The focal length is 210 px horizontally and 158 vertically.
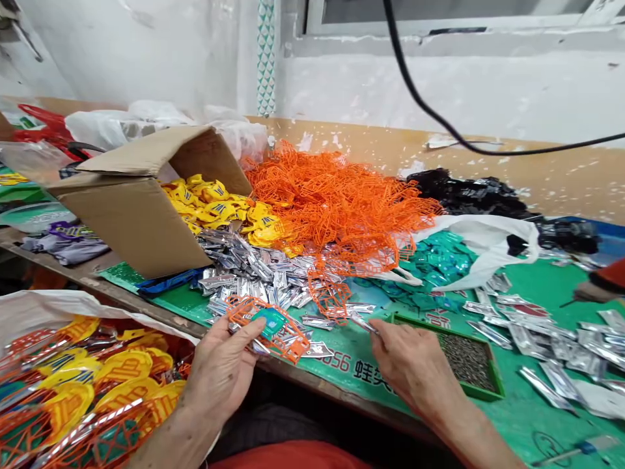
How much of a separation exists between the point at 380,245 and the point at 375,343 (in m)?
0.25

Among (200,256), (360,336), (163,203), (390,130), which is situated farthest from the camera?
(390,130)

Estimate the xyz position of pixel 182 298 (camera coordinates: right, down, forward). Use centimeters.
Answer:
(-23.5, 15.2, 35.3)

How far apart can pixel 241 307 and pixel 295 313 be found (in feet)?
0.38

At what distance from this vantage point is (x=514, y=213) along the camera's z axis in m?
0.64

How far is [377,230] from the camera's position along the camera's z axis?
471 mm

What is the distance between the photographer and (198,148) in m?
0.49

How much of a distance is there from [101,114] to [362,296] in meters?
0.95

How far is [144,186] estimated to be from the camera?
0.888ft

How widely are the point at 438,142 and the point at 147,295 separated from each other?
0.99 m

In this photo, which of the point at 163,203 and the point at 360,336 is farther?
the point at 360,336

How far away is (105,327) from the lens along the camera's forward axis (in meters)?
0.35

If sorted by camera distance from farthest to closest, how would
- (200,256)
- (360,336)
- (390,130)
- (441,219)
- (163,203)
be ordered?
(390,130), (441,219), (200,256), (360,336), (163,203)

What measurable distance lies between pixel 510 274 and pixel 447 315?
26.5 centimetres

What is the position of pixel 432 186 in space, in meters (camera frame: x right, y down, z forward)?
(0.393, -0.209, 0.713)

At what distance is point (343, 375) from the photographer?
0.907ft

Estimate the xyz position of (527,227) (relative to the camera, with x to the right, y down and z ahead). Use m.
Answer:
(0.461, -0.019, 0.475)

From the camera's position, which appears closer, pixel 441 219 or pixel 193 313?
pixel 193 313

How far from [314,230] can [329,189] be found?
0.616 feet

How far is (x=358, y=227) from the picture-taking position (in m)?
0.51

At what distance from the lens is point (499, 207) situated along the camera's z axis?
619 millimetres

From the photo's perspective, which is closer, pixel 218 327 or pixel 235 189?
pixel 218 327

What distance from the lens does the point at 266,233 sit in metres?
0.49
